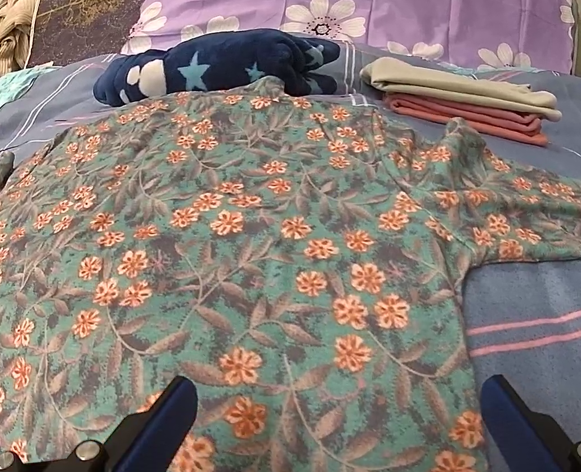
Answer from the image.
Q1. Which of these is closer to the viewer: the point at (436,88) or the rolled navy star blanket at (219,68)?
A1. point at (436,88)

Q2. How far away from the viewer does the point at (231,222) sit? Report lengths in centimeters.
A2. 21.8

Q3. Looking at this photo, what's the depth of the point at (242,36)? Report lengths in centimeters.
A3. 36.9

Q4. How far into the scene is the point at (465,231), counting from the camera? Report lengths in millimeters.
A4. 198

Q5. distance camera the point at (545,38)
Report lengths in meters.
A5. 0.775

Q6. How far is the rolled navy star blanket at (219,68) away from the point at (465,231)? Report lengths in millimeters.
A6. 338

